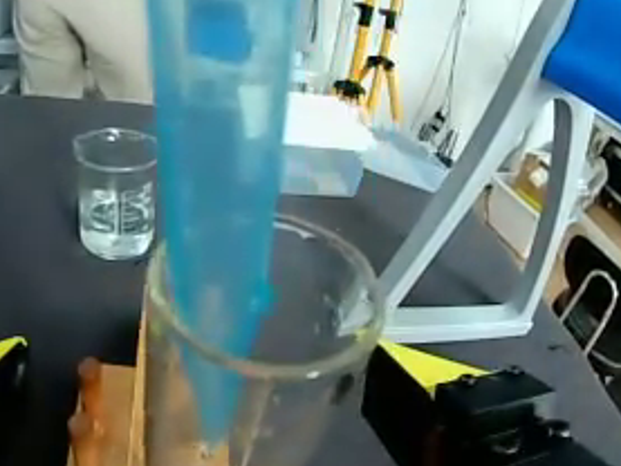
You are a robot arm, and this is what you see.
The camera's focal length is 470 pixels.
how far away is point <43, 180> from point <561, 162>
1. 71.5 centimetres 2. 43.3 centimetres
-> 2. 43.3 centimetres
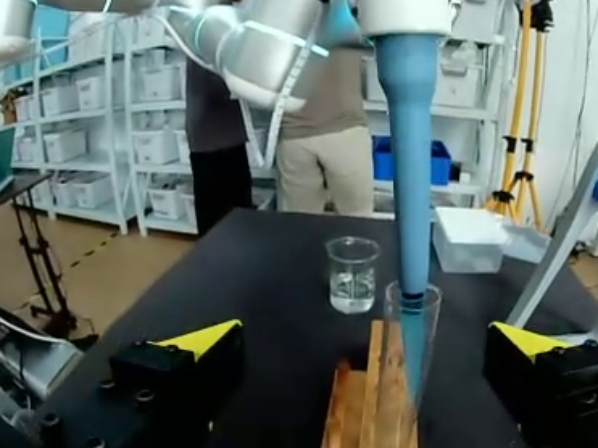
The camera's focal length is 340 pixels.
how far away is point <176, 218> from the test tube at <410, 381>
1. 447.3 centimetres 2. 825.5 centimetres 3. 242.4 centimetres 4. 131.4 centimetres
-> 3. 242.4 centimetres
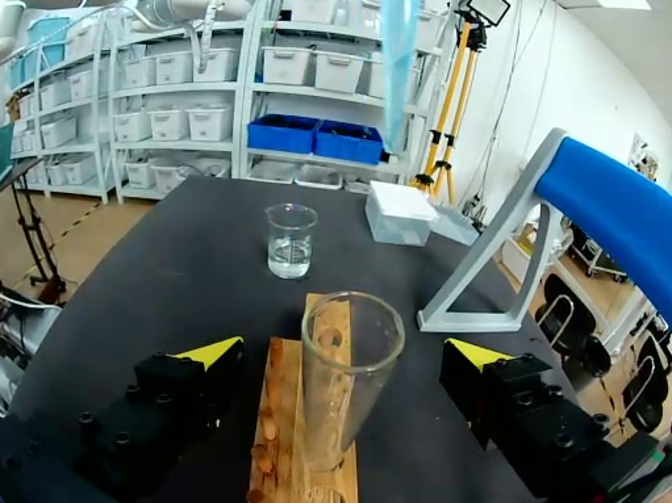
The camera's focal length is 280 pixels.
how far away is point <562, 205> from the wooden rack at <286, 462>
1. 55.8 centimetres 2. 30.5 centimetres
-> 2. 30.5 centimetres
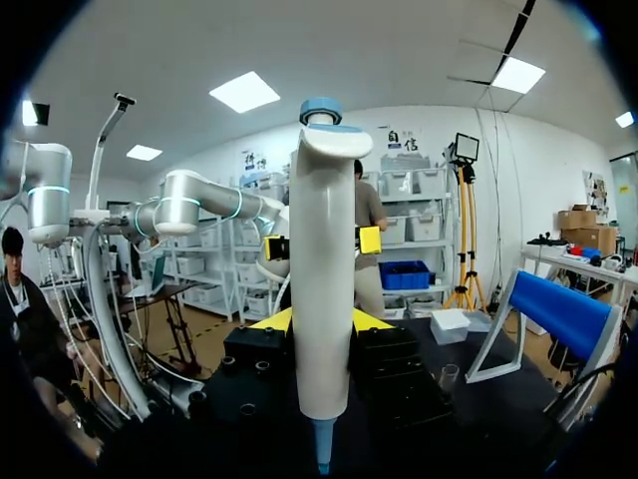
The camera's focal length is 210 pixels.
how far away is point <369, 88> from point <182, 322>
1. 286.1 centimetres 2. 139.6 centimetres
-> 1. 286.1 centimetres
